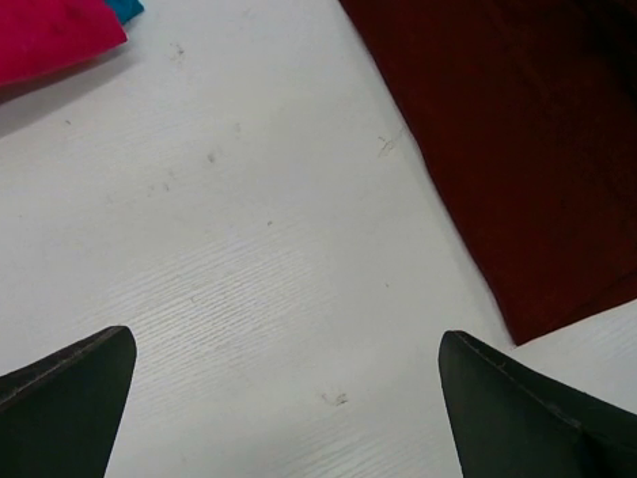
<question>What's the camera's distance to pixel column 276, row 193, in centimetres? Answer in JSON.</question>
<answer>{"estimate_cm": 38.0}</answer>
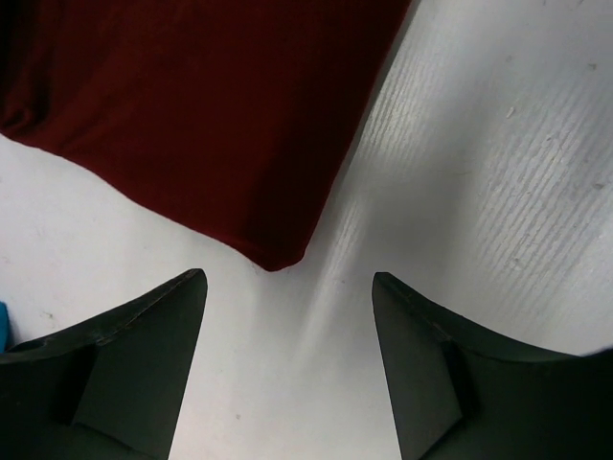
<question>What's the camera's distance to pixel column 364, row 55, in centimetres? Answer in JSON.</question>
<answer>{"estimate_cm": 14.0}</answer>
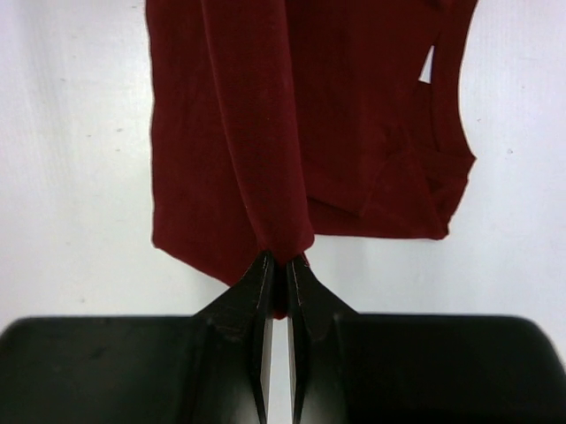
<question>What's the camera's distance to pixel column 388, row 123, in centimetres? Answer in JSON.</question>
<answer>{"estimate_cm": 29.0}</answer>
